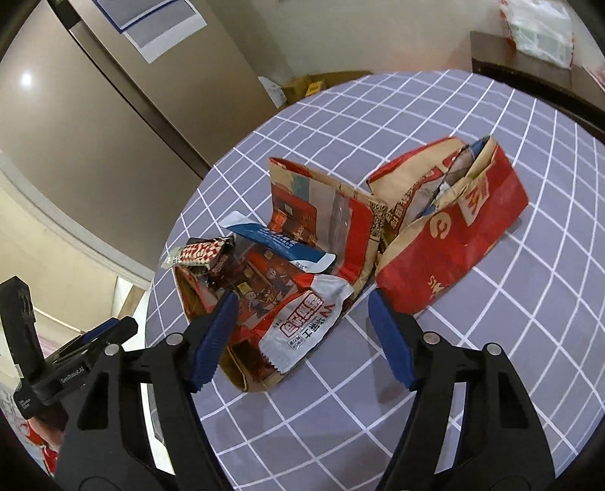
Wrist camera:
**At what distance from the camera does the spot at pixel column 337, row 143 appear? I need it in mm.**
around 220mm

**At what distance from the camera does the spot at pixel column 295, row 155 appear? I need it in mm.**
around 236mm

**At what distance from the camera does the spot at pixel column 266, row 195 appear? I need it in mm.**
around 221mm

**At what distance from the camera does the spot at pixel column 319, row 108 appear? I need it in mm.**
around 270mm

